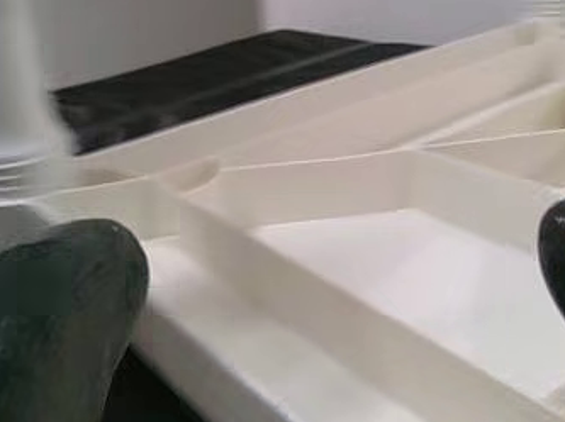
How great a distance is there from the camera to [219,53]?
0.758m

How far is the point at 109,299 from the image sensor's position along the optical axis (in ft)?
0.296

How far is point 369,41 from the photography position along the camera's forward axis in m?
0.775

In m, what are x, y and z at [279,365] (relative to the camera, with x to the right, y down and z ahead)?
(-0.001, 0.049, 0.220)

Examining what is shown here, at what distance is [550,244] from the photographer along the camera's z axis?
99mm

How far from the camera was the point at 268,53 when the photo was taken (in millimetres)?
744

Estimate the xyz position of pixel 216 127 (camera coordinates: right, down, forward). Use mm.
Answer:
(-36, -46, 377)

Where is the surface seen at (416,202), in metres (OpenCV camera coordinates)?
(0.066, -0.004, 0.335)

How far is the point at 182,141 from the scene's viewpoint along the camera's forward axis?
0.365 meters

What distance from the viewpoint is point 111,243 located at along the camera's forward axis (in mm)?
93

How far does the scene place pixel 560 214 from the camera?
9.6cm

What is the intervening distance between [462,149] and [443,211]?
0.108ft

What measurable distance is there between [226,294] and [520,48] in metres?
0.396

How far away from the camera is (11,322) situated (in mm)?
69
